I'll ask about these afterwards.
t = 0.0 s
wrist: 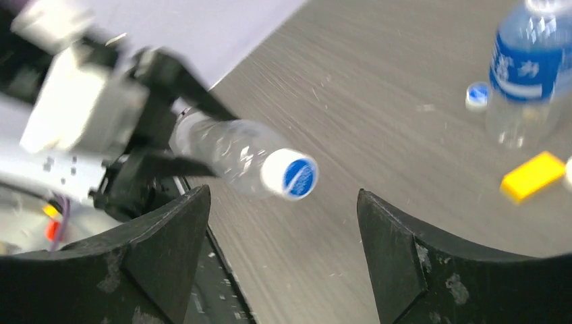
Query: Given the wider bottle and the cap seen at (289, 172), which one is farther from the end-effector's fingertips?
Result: the wider bottle
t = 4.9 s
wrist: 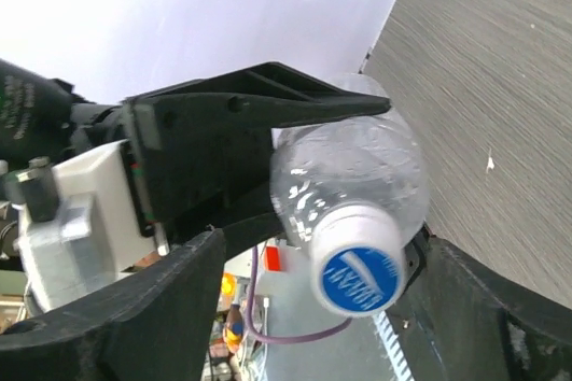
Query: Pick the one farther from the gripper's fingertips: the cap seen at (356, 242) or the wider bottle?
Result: the wider bottle
